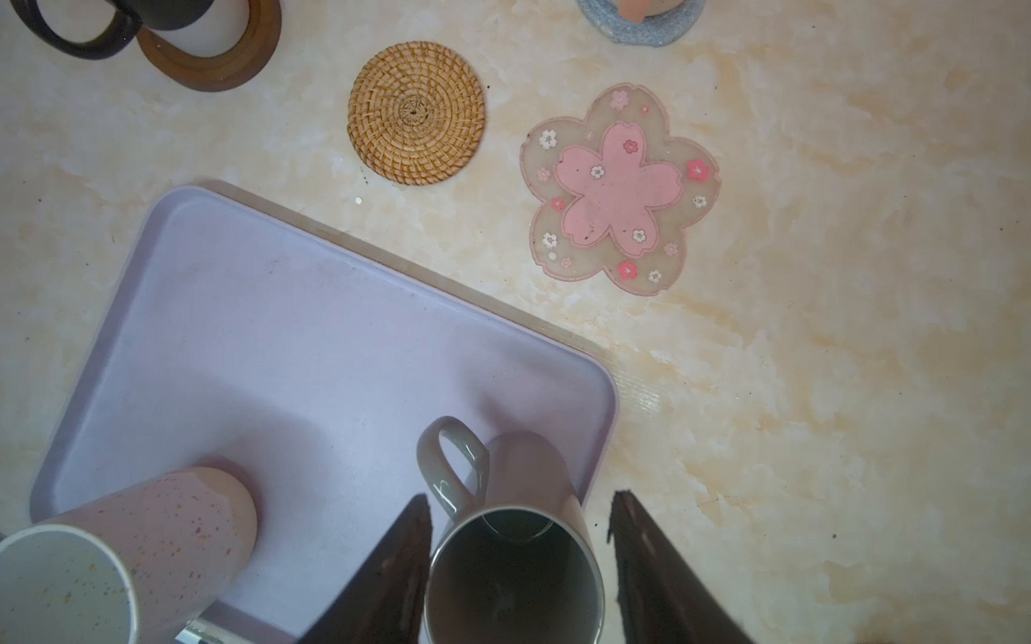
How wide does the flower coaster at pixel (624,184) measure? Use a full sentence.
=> Width-wise, the flower coaster at pixel (624,184) comes in at 15.0cm.
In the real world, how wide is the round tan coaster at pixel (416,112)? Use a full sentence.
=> The real-world width of the round tan coaster at pixel (416,112) is close to 10.7cm.
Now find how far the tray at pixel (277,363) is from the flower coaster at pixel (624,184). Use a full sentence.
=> As the crow flies, the flower coaster at pixel (624,184) to the tray at pixel (277,363) is 29.8cm.
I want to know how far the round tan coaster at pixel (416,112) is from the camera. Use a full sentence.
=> Measured from the camera, the round tan coaster at pixel (416,112) is 28.4cm away.
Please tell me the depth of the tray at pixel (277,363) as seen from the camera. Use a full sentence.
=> The tray at pixel (277,363) has a depth from the camera of 27.8cm.
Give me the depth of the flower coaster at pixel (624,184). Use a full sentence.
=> The range from the camera to the flower coaster at pixel (624,184) is 28.1cm.
